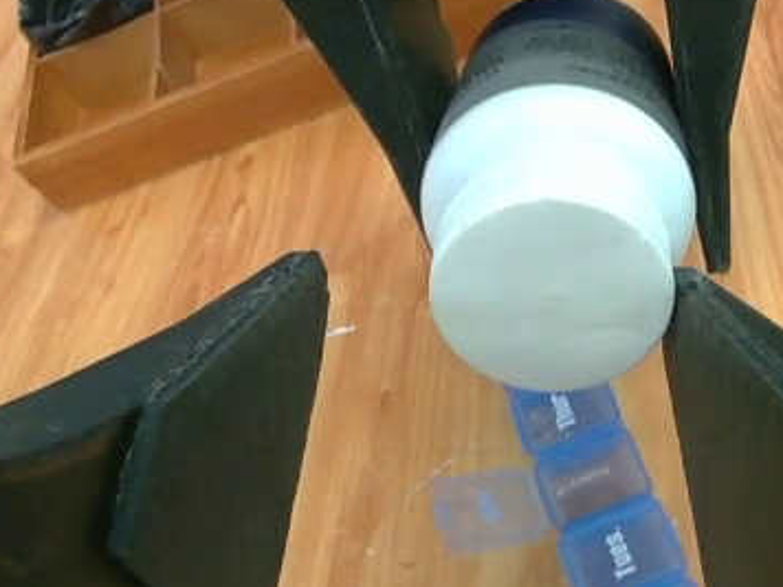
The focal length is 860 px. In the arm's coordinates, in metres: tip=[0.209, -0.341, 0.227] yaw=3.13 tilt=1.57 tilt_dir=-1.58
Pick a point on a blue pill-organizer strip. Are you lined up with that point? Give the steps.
Blue pill-organizer strip: pixel (623, 555)
Where the gripper would land if it went straight down: (477, 275)
Gap right in the image ≈ -0.007 m, after correcting for the viewing angle (in raw pixels, the point is right of the landing spot)
Gap up in the image ≈ 0.006 m, after correcting for the viewing angle (in raw pixels, the point is below the landing spot)
Image right, in the arm's axes = (cos(yaw), sin(yaw)) = (cos(3.13), sin(3.13)) = (-1.000, 0.012)
Image up, in the arm's axes = (-sin(yaw), cos(yaw)) = (-0.012, -1.000)
Move = gap right * image right + gap up * image up = -0.007 * (-1.000, 0.012) + 0.006 * (-0.012, -1.000) = (0.007, -0.006) m
Goal = tip + move = (0.209, -0.341) + (0.007, -0.006) = (0.216, -0.347) m
Distance to move = sqrt(0.007^2 + (-0.006)^2) = 0.009 m
Lined up (within 0.02 m)? 0.009 < 0.02, so yes
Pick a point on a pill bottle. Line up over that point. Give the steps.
Pill bottle: pixel (559, 183)
Where the gripper would land if it went straight down: (477, 275)
Gap right in the image ≈ 0.020 m
Gap up in the image ≈ 0.000 m
Image right, in the arm's axes = (cos(yaw), sin(yaw)) = (cos(3.13), sin(3.13)) = (-1.000, 0.012)
Image up, in the arm's axes = (-sin(yaw), cos(yaw)) = (-0.012, -1.000)
Move = gap right * image right + gap up * image up = 0.020 * (-1.000, 0.012) + 0.000 * (-0.012, -1.000) = (-0.020, 0.000) m
Goal = tip + move = (0.209, -0.341) + (-0.020, 0.000) = (0.189, -0.341) m
Distance to move = sqrt((-0.020)^2 + 0.000^2) = 0.02000 m
Lined up before moving (within 0.02 m)? 0.02000 >= 0.02, so no
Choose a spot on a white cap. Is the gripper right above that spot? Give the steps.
White cap: pixel (553, 269)
Where the gripper would land if it went straight down: (477, 275)
Gap right in the image ≈ 0.016 m
Gap up in the image ≈ -0.009 m
Image right, in the arm's axes = (cos(yaw), sin(yaw)) = (cos(3.13), sin(3.13)) = (-1.000, 0.012)
Image up, in the arm's axes = (-sin(yaw), cos(yaw)) = (-0.012, -1.000)
Move = gap right * image right + gap up * image up = 0.016 * (-1.000, 0.012) + (-0.009) * (-0.012, -1.000) = (-0.016, 0.009) m
Goal = tip + move = (0.209, -0.341) + (-0.016, 0.009) = (0.193, -0.332) m
Distance to move = sqrt((-0.016)^2 + 0.009^2) = 0.018 m
Lined up (within 0.02 m)? 0.018 < 0.02, so yes
